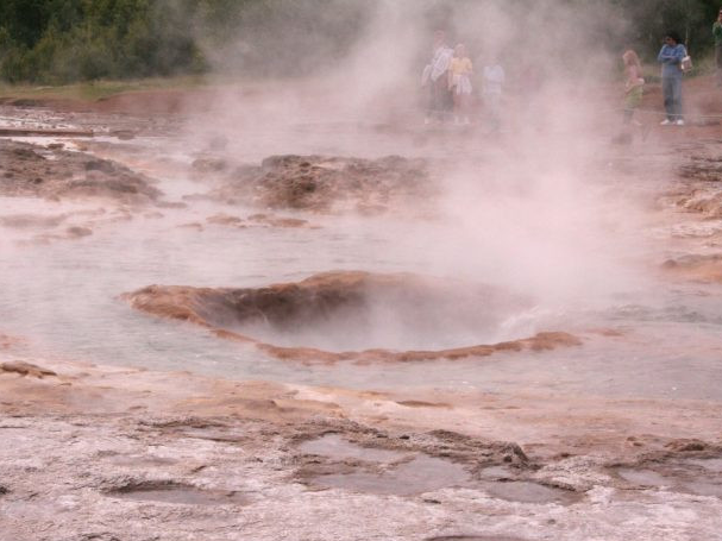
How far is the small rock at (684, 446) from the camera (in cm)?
391.4
